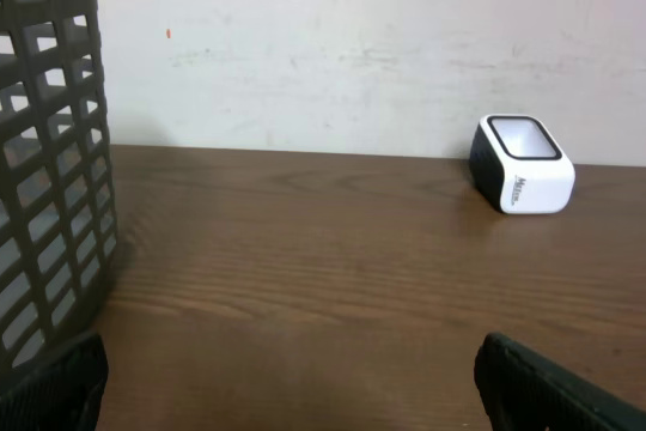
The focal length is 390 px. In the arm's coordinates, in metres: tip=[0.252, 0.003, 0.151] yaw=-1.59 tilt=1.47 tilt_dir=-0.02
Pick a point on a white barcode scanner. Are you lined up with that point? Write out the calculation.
White barcode scanner: pixel (520, 165)
Where the gripper would land if it went straight down: below the picture
Error right in the picture ≈ 0.265 m
Error up in the picture ≈ 0.346 m
Picture right, in the arm's axes = (cos(yaw), sin(yaw)) = (cos(-1.59), sin(-1.59)) = (-0.019, -1.000)
Picture up, in the arm's axes = (-sin(yaw), cos(yaw)) = (1.000, -0.019)
Move = error right × picture right + error up × picture up = 0.265 × (-0.019, -1.000) + 0.346 × (1.000, -0.019) = (0.341, -0.272) m
Goal = tip + move = (0.252, 0.003) + (0.341, -0.272) = (0.593, -0.269) m
Distance to move = √(0.341² + (-0.272)²) = 0.436 m
Lined up (within 0.02 m)? 0.436 ≥ 0.02, so no
